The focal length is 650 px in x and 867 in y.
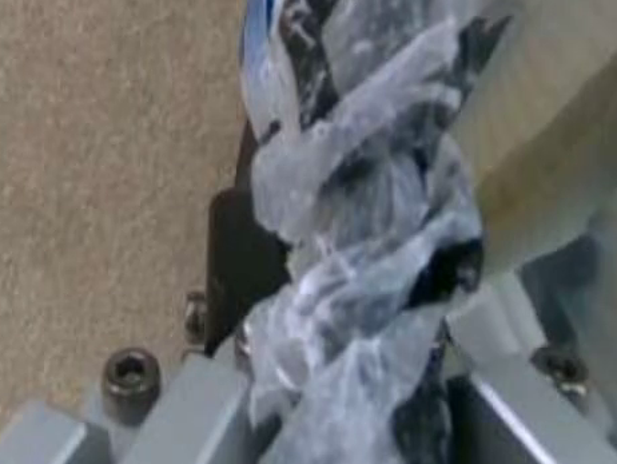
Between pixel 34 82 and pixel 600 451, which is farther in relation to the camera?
pixel 34 82

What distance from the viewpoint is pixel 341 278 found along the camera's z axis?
8.6 centimetres

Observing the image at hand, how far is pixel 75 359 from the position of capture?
33.7 cm

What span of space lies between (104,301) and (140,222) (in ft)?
0.13

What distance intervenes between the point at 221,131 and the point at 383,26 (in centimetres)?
30.3

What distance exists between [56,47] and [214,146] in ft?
0.34

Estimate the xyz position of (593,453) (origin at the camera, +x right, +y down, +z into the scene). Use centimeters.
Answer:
(3.3, 1.9, 8.1)

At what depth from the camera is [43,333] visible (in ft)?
1.10

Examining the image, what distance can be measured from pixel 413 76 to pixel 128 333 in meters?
0.29

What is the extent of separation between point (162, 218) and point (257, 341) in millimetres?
283

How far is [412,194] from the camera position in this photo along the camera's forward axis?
0.09 m

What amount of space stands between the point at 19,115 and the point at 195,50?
107 millimetres

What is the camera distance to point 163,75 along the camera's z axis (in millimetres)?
377

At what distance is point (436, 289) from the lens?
9.1 centimetres

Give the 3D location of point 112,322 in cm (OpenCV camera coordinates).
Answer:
(-10.6, 3.7, 34.4)

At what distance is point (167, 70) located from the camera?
0.38m

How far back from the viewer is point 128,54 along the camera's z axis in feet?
1.23

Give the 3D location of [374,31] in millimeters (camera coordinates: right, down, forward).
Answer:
(8, -20, 84)

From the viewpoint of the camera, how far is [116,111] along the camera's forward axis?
0.36 m
